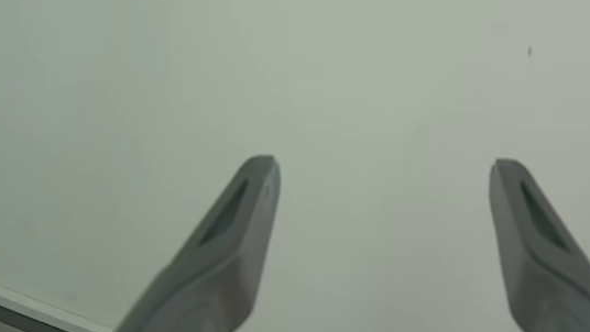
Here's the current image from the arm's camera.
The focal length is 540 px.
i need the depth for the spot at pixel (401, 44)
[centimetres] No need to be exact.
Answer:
49
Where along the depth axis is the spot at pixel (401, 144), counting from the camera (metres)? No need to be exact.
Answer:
0.53
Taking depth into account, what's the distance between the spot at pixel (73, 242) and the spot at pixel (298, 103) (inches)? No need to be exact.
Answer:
16
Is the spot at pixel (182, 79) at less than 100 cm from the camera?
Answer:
Yes.
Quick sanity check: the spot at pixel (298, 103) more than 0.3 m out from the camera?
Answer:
Yes.
